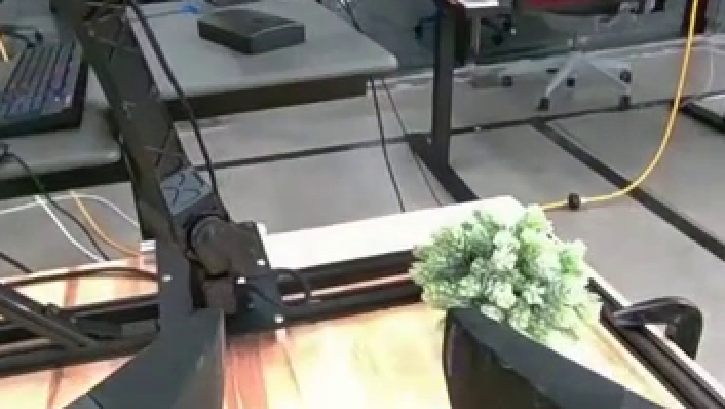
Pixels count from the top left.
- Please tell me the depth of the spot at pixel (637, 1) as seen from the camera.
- 2.286m
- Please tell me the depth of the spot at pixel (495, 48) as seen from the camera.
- 3.778m
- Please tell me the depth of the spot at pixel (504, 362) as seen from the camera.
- 0.085m
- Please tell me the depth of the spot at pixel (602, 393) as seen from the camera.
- 0.077m
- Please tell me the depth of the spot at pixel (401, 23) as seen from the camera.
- 3.775m
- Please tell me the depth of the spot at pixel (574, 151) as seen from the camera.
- 2.985m
